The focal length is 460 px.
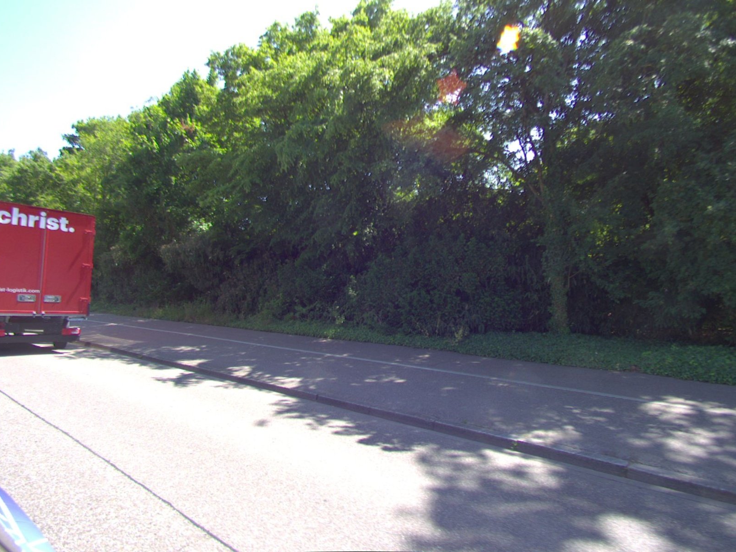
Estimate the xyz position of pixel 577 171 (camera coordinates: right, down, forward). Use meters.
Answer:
(5.40, -2.61, 11.90)

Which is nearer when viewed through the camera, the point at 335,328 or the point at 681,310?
the point at 681,310

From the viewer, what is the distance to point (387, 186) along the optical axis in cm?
1263

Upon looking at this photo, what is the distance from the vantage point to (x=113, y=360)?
11233 mm

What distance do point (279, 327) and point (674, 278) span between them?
10.8 meters

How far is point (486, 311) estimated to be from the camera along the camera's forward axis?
10634 mm

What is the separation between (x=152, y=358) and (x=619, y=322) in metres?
11.7

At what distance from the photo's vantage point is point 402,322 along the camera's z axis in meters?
11.5

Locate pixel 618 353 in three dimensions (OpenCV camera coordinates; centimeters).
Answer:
(488, 146, 900)

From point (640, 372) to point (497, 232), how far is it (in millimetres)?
5024

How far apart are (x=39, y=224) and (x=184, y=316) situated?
8.77 meters

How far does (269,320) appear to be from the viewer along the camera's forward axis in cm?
1484

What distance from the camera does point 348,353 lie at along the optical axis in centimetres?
1092

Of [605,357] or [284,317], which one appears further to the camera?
[284,317]

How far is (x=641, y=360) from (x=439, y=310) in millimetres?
4383

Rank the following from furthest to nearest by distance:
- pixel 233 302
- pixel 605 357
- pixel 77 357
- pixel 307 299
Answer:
pixel 233 302 → pixel 307 299 → pixel 77 357 → pixel 605 357

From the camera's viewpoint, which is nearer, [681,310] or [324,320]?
[681,310]

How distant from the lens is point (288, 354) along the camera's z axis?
36.3 ft

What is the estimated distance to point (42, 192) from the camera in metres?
36.5

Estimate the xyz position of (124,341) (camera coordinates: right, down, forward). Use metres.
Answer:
(-7.52, 1.97, 14.15)

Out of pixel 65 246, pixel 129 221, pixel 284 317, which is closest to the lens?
pixel 65 246

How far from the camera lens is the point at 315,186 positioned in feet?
50.3

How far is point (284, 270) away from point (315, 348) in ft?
24.3
